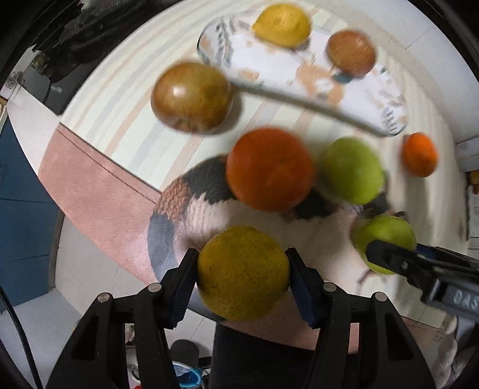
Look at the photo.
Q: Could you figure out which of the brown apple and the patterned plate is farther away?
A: patterned plate
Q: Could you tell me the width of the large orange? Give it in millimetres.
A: 61
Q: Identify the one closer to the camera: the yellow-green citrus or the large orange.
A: yellow-green citrus
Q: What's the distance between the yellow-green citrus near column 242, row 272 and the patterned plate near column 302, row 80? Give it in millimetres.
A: 197
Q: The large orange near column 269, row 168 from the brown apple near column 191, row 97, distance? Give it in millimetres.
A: 70
